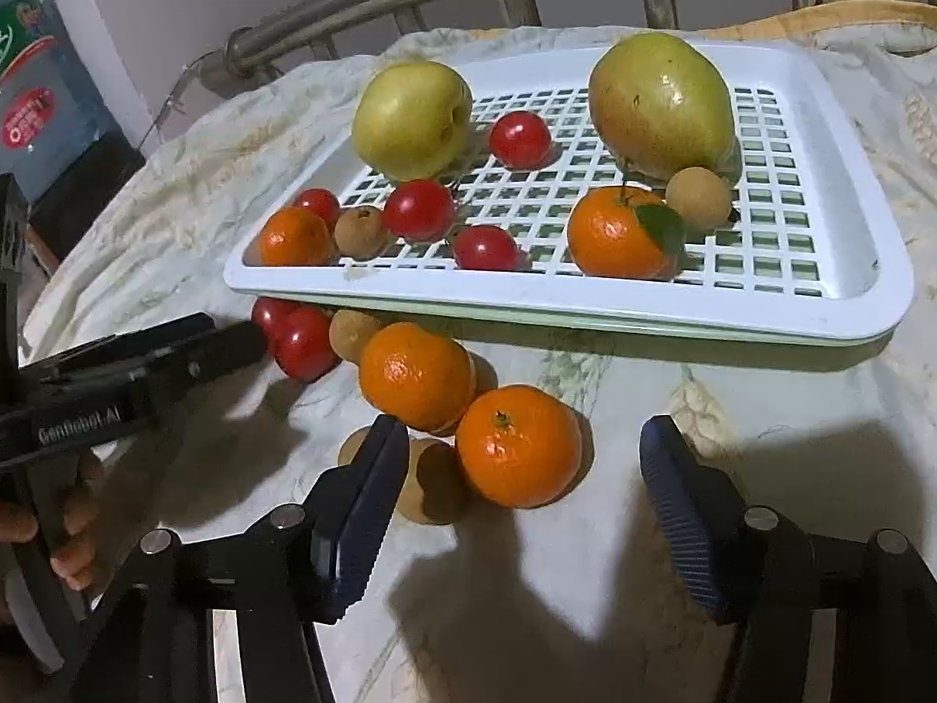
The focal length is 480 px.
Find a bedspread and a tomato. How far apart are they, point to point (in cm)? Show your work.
Bedspread: pixel (529, 649), depth: about 10.5 cm
Tomato: pixel (520, 138), depth: about 24.0 cm
Gap across the image: about 18.0 cm
Depth gap = 24.0 - 10.5 = 13.5 cm
Straight-line distance = sqrt(gap across the image^2 + depth gap^2) = sqrt(18.0^2 + 13.5^2) = 22.5 cm
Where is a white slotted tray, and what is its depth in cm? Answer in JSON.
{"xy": [813, 264], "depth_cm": 16.2}
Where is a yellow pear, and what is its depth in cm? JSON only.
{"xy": [413, 118], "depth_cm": 23.0}
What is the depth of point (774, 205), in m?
0.187
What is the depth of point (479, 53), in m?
0.386
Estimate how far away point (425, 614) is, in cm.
11.7
